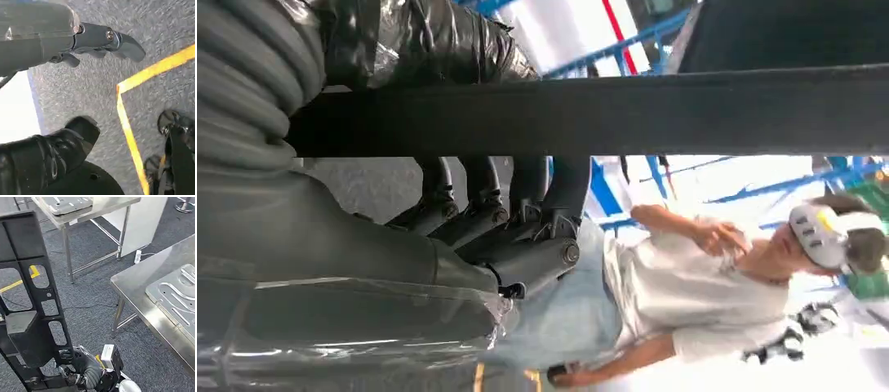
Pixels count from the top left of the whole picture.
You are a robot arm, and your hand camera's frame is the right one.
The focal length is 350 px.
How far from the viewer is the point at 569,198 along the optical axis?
0.130 meters
